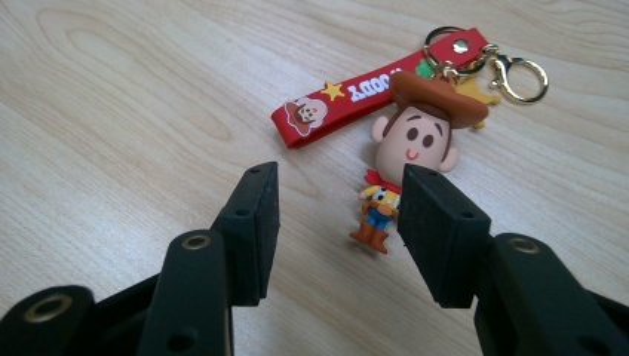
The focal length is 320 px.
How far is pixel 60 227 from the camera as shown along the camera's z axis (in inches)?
5.34

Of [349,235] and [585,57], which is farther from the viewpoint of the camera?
[585,57]

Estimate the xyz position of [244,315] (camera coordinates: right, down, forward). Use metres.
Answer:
(-0.028, 0.054, 0.127)

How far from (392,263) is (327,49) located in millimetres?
105

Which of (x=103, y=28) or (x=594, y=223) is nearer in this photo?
(x=594, y=223)

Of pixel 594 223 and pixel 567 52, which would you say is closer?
pixel 594 223

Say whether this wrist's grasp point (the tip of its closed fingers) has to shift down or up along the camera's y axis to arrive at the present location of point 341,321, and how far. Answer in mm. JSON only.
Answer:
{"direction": "down", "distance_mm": 50}

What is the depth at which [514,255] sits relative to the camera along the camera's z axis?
64 millimetres

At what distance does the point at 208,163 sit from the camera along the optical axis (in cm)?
14.3

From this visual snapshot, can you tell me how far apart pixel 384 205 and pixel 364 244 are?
0.019 m

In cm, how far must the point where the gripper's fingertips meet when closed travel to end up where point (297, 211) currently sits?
3.1

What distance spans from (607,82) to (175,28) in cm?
21.3

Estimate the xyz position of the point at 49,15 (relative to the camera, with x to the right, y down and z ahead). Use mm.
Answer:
(-135, -83, 164)

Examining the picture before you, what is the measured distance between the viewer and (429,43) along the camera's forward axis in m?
0.152

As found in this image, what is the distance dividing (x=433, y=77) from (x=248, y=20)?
96mm

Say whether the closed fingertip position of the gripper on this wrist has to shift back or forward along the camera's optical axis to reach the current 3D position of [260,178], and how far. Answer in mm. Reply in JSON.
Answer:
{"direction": "back", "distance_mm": 20}

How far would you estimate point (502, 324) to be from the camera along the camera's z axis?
6.2 centimetres

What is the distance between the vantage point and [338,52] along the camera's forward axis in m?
0.158

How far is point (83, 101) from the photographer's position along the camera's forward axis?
0.151 metres

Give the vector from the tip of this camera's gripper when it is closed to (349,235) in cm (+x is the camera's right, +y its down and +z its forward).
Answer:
(0.6, 1.7, 2.0)

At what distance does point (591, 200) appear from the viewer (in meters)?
0.139

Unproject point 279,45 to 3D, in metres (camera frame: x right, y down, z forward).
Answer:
(-0.017, -0.066, 0.159)

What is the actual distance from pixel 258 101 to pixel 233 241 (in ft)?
0.304

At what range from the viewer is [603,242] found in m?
0.134
